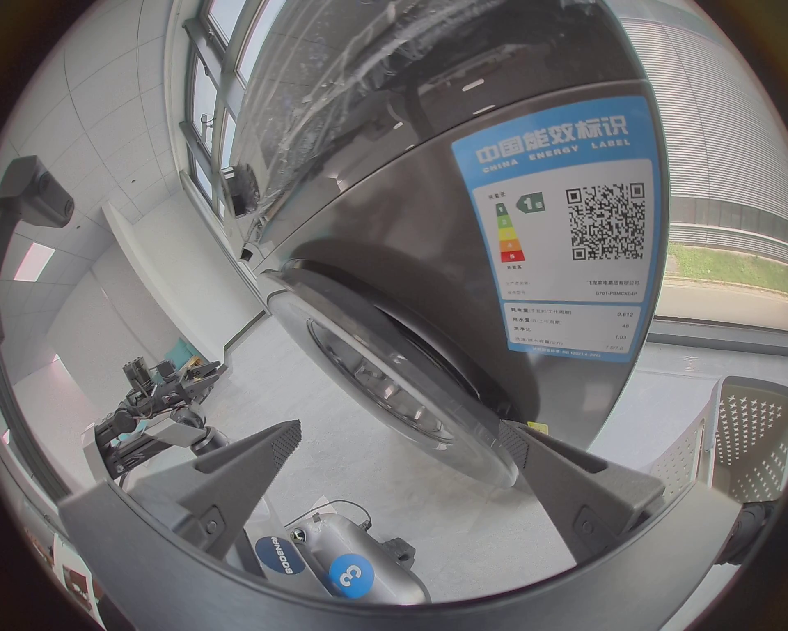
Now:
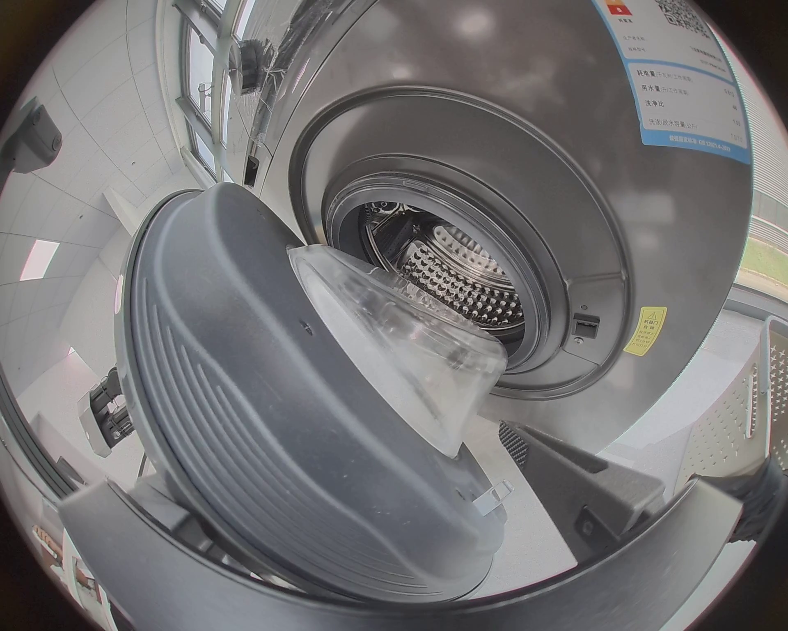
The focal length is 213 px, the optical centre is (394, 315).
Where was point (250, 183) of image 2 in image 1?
[246, 259]
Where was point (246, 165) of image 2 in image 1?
[242, 251]
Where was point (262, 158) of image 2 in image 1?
[255, 253]
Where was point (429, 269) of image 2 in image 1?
hidden
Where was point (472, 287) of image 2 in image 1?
hidden
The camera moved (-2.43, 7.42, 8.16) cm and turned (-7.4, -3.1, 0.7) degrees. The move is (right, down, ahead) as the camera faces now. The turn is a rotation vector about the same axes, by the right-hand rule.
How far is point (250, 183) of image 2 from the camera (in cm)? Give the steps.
Same point in image 1: (246, 259)
Lens distortion: too large to triangulate
Estimated depth ≈ 29.0 cm
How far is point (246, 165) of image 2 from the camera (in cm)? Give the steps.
Same point in image 1: (242, 251)
Lens distortion: too large to triangulate
Estimated depth ≈ 23.4 cm
